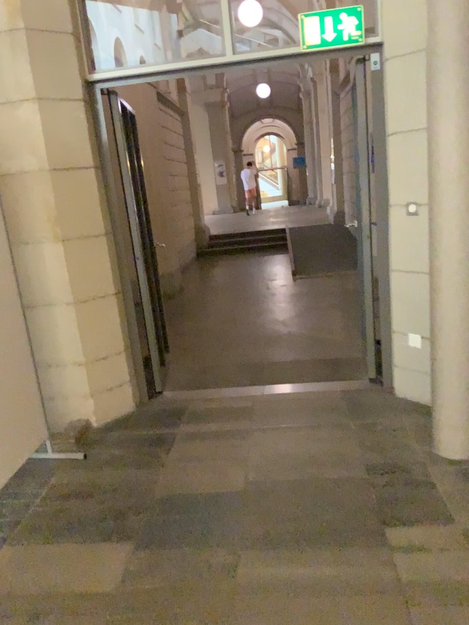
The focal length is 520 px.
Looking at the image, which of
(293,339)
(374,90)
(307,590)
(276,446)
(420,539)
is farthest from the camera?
(293,339)

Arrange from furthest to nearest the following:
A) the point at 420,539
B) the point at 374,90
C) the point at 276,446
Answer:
the point at 374,90
the point at 276,446
the point at 420,539

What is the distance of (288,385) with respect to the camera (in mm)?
3795

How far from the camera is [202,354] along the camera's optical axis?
4609 millimetres

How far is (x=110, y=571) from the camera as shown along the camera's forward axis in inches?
81.4

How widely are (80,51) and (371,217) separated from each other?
208 centimetres

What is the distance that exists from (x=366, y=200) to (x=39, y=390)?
2.45m

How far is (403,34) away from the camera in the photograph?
2.84 m

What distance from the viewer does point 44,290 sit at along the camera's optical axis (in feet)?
10.7

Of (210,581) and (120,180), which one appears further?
(120,180)

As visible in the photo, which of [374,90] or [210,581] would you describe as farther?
[374,90]

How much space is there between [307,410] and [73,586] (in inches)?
70.1

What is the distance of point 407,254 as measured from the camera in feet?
9.77

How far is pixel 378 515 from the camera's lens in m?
2.25

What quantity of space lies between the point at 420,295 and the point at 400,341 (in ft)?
1.51

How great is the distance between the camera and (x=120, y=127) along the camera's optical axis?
358 centimetres

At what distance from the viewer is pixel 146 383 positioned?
12.4ft

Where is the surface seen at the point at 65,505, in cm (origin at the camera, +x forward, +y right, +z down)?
(254, -83, 95)

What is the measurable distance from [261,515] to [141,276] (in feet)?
6.41

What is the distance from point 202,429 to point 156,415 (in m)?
0.44

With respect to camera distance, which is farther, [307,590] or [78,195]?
[78,195]

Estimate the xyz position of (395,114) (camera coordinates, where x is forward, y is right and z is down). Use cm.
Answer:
(299, 92, -113)

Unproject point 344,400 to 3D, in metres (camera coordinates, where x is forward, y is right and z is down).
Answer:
(3.44, 0.72, 0.60)
